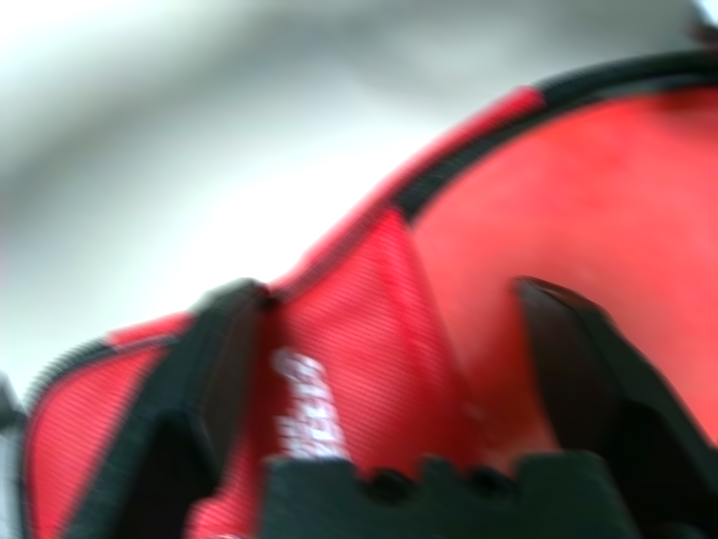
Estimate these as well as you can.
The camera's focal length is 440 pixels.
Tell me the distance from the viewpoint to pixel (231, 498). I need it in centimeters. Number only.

11.9

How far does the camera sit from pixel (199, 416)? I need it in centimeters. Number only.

7.6

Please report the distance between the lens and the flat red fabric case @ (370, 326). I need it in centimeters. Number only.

12.4

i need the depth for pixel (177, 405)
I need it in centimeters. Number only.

7.4

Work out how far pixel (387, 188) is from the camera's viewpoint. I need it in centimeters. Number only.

12.9

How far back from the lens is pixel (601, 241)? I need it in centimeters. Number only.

12.4

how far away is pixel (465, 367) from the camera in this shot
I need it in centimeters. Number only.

12.4

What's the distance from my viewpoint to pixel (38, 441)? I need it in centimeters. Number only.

12.9

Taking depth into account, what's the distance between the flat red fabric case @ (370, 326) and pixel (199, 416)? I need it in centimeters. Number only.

5.8

